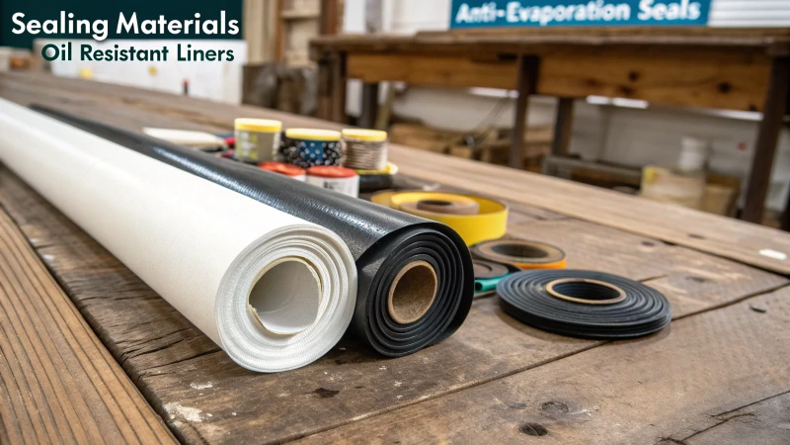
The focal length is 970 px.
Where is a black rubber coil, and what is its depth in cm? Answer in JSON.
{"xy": [584, 304], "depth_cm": 93.5}
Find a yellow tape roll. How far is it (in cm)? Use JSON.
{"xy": [459, 222], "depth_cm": 112.2}
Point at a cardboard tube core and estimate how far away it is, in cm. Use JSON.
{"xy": [586, 291], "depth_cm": 99.0}
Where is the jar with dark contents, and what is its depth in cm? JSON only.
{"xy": [311, 147], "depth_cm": 127.4}
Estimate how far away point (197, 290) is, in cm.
80.6
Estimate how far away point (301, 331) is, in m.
0.815
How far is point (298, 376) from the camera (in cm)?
80.5
